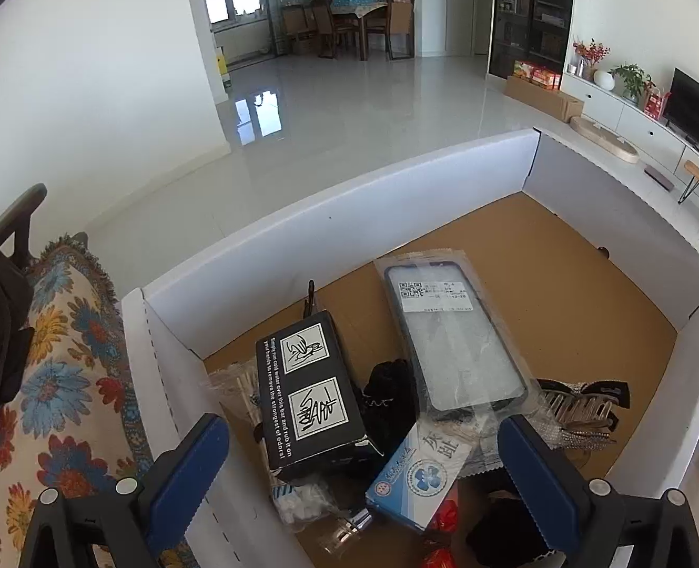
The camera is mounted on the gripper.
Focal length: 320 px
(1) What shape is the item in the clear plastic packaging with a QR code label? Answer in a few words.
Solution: A rectangle with rounded corners
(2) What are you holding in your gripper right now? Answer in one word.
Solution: Nothing
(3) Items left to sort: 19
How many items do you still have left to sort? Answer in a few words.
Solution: 19 items
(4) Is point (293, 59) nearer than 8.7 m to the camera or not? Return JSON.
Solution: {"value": true}
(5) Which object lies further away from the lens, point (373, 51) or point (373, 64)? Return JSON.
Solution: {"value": "point (373, 51)"}
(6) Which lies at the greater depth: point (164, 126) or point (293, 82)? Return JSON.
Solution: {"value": "point (293, 82)"}
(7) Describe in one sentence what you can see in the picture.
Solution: A white-walled cardboard box holding assorted small items, including a black box and a phone case in clear packaging, sits in a bright room with a shiny floor, beside a floral-patterned cloth.
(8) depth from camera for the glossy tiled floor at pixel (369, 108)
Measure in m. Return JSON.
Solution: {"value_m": 2.07}
